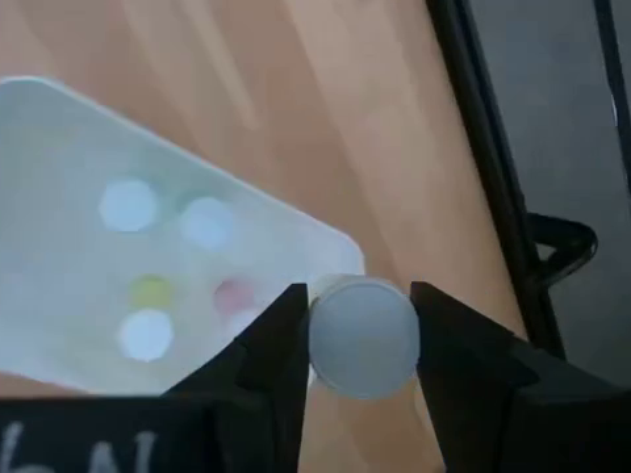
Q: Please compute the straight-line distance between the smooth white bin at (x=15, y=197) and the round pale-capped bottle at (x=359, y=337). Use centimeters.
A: Around 23.8 centimeters
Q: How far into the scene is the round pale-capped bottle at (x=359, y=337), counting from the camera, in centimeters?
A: Around 9.1 centimeters
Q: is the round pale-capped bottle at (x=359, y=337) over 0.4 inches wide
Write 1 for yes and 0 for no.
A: 1
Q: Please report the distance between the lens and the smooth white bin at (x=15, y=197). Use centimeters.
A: Around 24.0 centimeters
